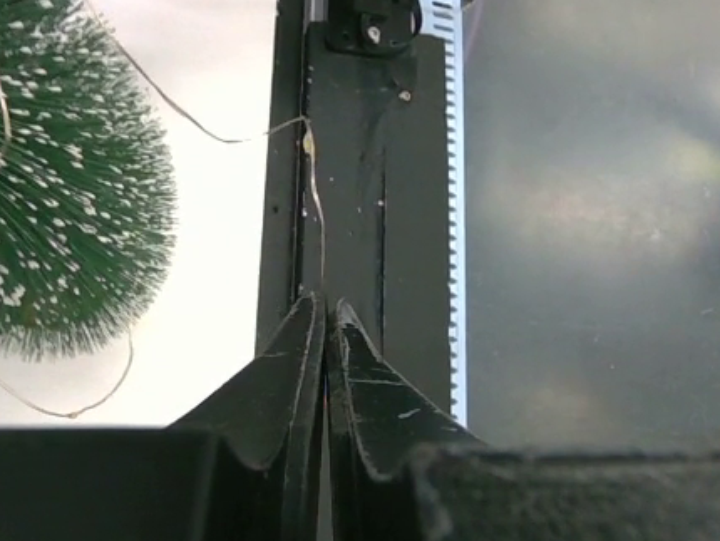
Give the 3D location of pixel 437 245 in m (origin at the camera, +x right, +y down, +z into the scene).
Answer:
(0.058, -0.019, 0.495)

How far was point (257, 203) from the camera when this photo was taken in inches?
17.97

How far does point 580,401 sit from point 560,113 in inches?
9.37

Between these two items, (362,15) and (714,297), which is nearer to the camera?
(362,15)

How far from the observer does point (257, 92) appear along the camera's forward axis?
1.537ft

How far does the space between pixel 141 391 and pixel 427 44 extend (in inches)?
13.35

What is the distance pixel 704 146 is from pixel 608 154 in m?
0.112

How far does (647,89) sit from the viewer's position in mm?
600

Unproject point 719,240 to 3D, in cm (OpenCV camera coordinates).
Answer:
(32.1, -2.8, 60.2)

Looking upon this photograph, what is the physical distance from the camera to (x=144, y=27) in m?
0.444

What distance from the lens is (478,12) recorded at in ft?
1.792

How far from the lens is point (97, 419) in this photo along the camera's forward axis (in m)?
0.399

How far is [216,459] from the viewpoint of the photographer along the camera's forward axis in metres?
0.040

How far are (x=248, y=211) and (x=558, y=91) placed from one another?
294 millimetres

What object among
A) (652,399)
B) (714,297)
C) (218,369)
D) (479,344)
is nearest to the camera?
(218,369)

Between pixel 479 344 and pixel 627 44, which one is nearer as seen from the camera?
pixel 479 344

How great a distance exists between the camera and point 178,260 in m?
0.430
